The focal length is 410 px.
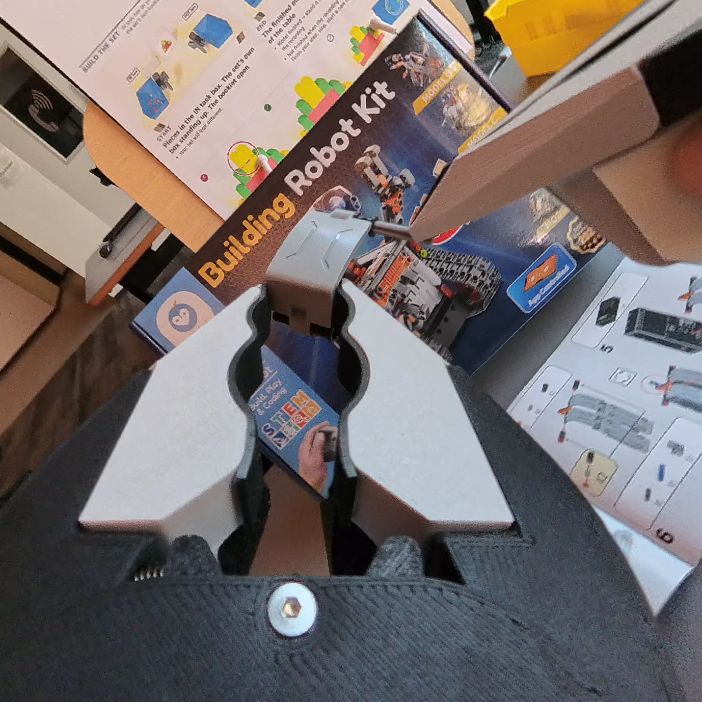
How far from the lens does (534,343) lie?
0.356m

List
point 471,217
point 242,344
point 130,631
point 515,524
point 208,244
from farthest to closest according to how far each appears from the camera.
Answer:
point 208,244 > point 471,217 > point 242,344 > point 515,524 > point 130,631

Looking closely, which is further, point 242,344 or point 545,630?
point 242,344

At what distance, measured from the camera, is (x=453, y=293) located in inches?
12.76

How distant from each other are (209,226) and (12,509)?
13.41 inches

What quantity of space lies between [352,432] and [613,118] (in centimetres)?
8.9

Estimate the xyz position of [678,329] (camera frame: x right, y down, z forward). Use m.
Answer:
(0.216, -0.017, 0.302)

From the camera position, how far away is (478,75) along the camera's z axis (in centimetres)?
30.1

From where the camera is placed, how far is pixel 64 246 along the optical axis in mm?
3639

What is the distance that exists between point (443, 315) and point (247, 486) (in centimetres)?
27.4

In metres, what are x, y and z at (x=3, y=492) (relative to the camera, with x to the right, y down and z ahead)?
(-2.700, 1.085, 2.965)

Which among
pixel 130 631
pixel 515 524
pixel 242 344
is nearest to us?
pixel 130 631

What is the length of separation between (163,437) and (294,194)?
0.859 ft

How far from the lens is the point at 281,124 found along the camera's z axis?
0.360 metres

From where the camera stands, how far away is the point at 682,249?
0.117 meters

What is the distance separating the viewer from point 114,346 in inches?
132.19

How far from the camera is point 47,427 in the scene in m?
3.227

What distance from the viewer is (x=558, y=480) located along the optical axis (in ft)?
0.248

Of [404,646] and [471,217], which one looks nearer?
[404,646]

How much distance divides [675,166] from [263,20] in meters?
0.373

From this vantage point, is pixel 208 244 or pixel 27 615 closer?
pixel 27 615

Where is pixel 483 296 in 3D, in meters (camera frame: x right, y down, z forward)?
(0.099, -0.044, 0.327)

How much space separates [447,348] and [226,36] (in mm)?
327
